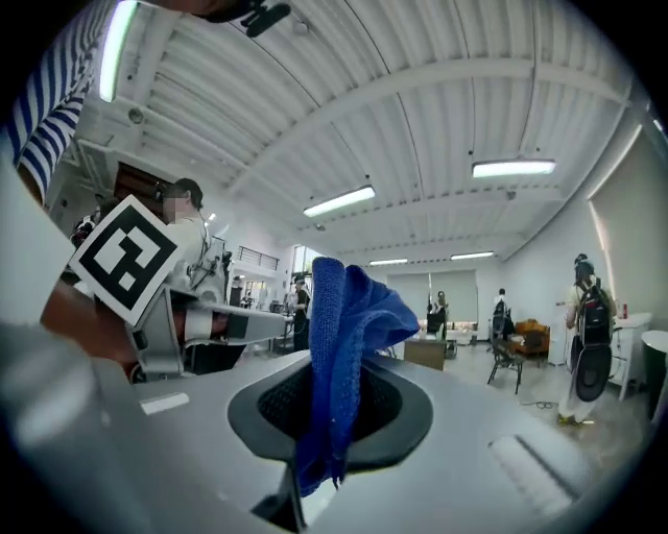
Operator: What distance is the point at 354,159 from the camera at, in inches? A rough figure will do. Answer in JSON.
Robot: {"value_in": 75}
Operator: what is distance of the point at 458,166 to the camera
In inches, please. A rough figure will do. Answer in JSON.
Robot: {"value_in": 66}
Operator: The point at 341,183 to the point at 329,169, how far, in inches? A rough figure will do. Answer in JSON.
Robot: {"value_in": 13}
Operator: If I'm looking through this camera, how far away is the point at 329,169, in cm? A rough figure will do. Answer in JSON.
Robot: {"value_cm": 212}
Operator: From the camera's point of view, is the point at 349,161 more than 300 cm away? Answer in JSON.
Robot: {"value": false}
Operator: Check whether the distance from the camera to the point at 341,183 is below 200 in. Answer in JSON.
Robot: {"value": true}
